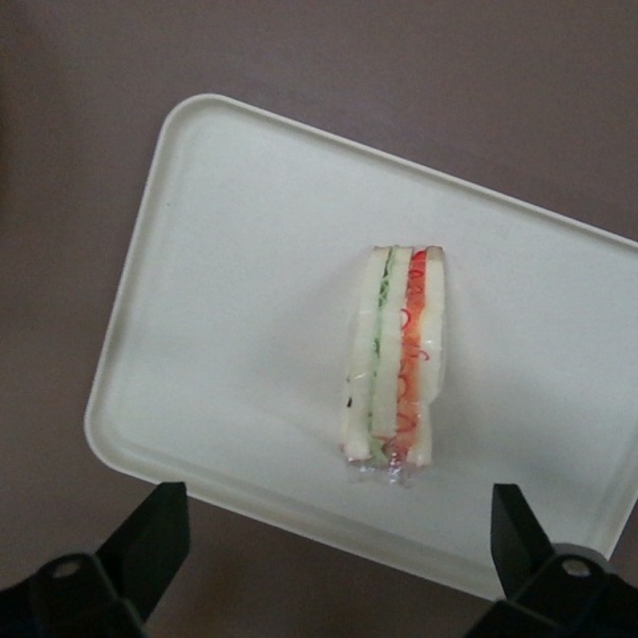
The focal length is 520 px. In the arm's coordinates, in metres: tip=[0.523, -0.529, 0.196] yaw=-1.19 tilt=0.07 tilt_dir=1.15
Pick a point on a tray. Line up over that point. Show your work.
Tray: at (581, 326)
Where the gripper would land: (373, 383)
Offset right in the image ~ 0.136 m
Offset up in the image ~ 0.028 m
Image right, in the arm's axes = (cos(yaw), sin(yaw)) = (cos(-1.19), sin(-1.19)) = (0.372, -0.928)
Image up, in the arm's axes = (-sin(yaw), cos(yaw)) = (0.928, 0.372)
Move = offset right * image right + offset up * image up = 0.136 * (0.372, -0.928) + 0.028 * (0.928, 0.372) = (0.077, -0.116) m
New position = tip + move = (0.523, -0.529) + (0.077, -0.116) = (0.600, -0.645) m
Length of the move = sqrt(0.077**2 + (-0.116)**2) = 0.139 m
Already lined up (within 0.02 m)? 0.139 >= 0.02, so no
